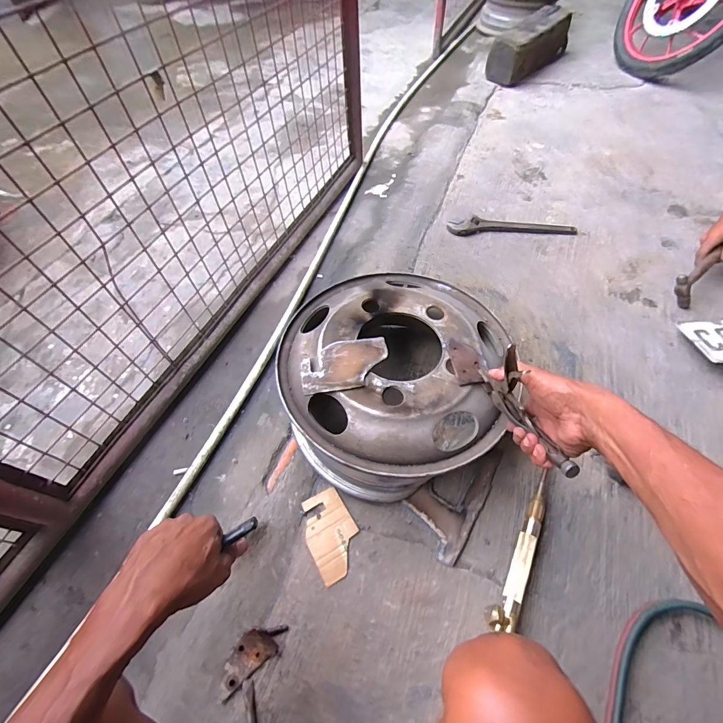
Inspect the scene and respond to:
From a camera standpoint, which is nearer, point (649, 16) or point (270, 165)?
point (270, 165)

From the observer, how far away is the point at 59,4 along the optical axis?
44.8 cm

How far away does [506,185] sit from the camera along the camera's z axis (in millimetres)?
1299

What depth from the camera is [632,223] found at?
1150 millimetres

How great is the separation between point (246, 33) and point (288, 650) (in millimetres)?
1139

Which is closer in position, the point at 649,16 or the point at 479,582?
the point at 479,582

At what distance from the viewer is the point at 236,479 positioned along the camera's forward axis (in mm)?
719

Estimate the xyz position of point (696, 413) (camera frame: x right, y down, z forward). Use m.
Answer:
(0.714, 0.112, 0.769)

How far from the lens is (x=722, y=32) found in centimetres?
151.4

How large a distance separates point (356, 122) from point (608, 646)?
4.963 feet

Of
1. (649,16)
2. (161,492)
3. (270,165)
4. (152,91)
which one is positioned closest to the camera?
(152,91)

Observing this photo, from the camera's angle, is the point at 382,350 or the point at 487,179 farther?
the point at 487,179

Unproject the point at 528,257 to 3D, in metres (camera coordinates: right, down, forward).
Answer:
(0.497, -0.310, 1.072)

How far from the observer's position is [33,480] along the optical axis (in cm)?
61.5

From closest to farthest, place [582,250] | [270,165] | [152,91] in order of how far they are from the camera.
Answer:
[152,91] → [270,165] → [582,250]

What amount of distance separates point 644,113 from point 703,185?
1.879 ft

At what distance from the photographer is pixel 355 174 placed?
1336 mm

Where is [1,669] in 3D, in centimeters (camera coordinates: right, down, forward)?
(-59.1, 50.5, 59.1)

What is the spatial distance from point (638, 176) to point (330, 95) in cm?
111.2

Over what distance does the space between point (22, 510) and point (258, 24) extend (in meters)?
1.032

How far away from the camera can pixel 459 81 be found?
72.27 inches

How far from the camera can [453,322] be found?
26.11 inches

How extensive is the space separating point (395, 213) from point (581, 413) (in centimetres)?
98.8
